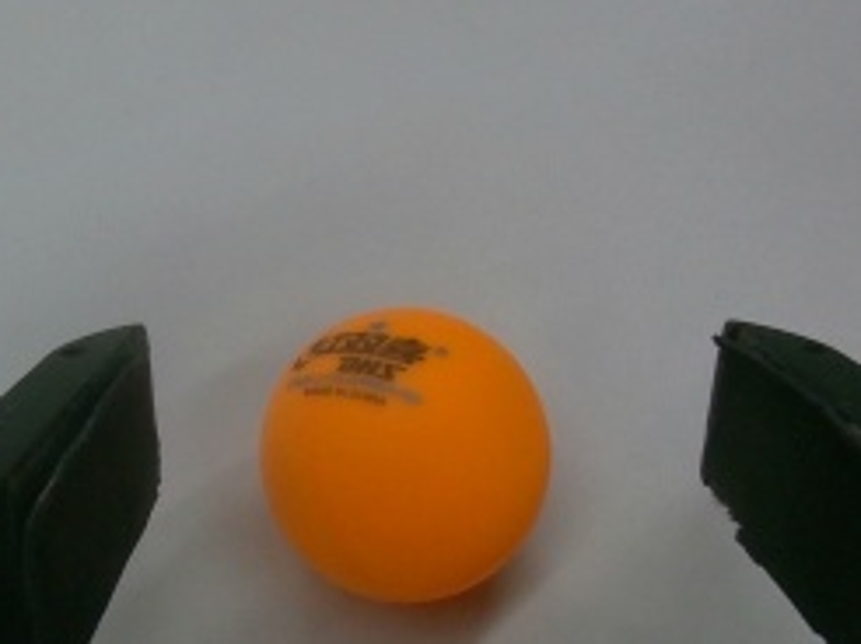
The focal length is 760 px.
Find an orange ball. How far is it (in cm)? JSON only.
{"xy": [404, 421], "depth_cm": 9.0}
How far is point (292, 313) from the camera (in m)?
0.147
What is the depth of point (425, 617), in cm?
11.4
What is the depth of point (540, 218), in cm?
17.1
